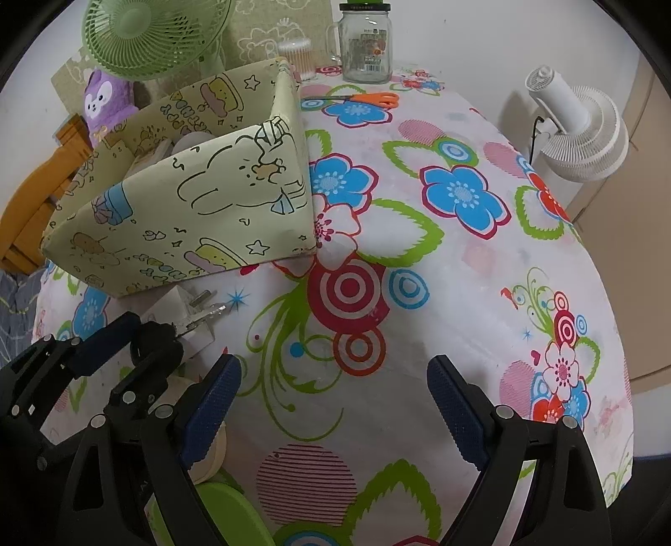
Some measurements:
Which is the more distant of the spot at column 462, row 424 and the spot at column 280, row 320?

the spot at column 280, row 320

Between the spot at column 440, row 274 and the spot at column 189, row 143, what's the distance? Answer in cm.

around 22.9 cm

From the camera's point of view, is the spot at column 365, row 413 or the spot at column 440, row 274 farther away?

the spot at column 440, row 274

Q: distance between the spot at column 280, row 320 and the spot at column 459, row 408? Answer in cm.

around 11.3 cm

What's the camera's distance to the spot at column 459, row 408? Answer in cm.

around 7.7 cm

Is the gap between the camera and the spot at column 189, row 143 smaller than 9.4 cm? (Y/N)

N

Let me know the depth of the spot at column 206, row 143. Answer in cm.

around 8.4 cm

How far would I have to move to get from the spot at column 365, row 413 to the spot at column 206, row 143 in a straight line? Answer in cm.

around 15.1 cm

